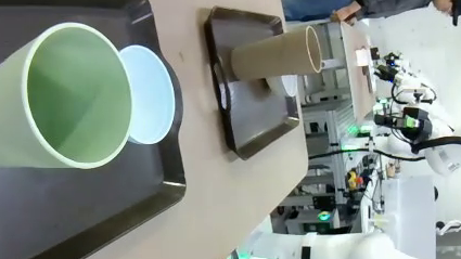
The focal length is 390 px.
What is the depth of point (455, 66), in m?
4.106
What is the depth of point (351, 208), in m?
2.584
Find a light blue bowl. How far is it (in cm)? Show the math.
Pixel: (149, 76)
Edges: (143, 46), (154, 143)
Size in pixels = sqrt((154 - 143)^2 + (143 - 46)^2) = 98 px
Actual size ≈ 11.4 cm
Depth = focal length * actual size / size in pixels = 390 * 11.4 / 98 = 45.4 cm
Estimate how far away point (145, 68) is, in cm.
43.7
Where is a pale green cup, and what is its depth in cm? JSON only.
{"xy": [54, 106], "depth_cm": 28.5}
